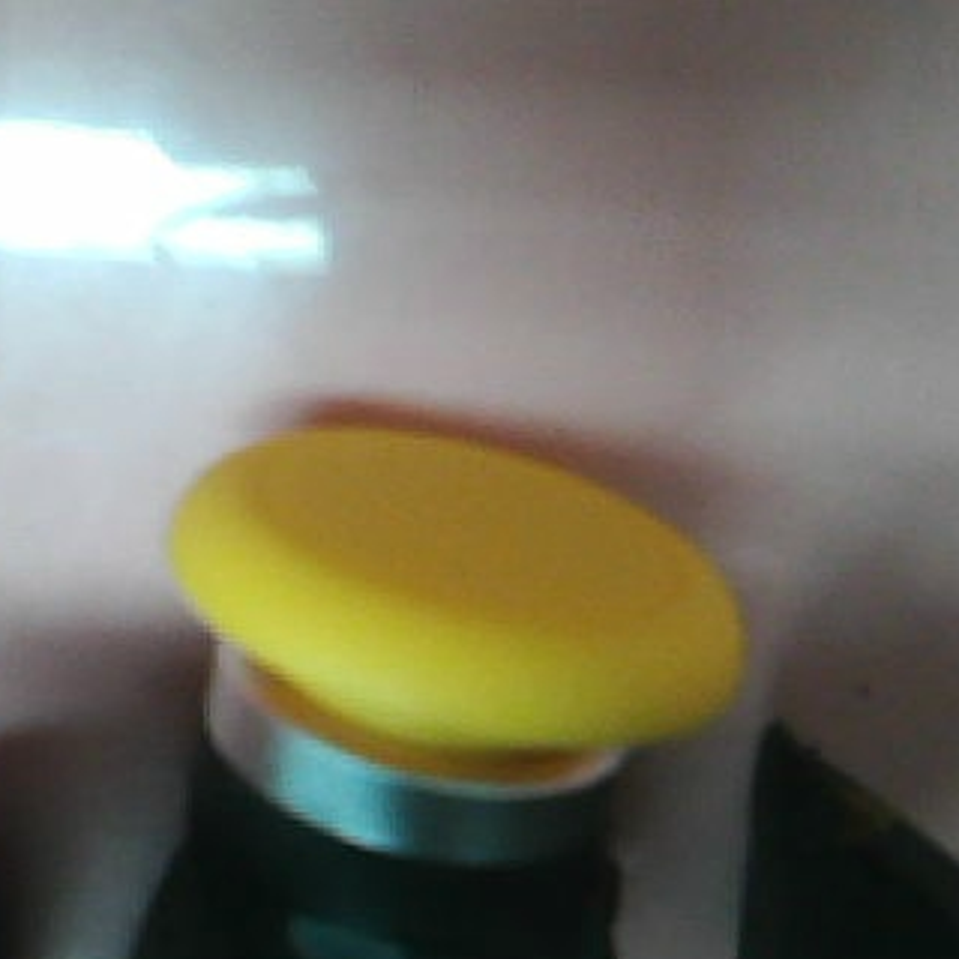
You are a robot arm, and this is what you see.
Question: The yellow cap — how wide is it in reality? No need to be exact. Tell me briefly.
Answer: My estimate is 37 mm.

